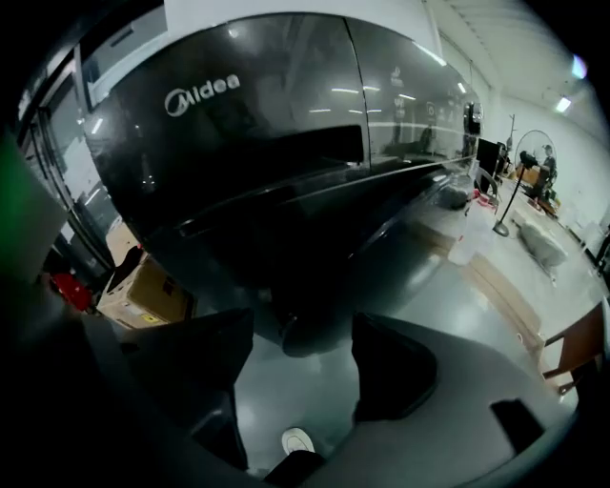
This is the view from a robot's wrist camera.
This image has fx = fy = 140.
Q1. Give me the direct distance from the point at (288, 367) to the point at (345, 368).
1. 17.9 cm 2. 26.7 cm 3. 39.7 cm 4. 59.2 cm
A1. 2

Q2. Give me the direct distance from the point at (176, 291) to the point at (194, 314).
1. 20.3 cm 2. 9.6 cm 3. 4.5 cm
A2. 1

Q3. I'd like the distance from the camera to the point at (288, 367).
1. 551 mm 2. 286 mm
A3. 1

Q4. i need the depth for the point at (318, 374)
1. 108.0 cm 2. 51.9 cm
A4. 2

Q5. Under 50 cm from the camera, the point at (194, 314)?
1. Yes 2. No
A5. 2

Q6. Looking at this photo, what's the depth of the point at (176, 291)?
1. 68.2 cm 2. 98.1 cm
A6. 1

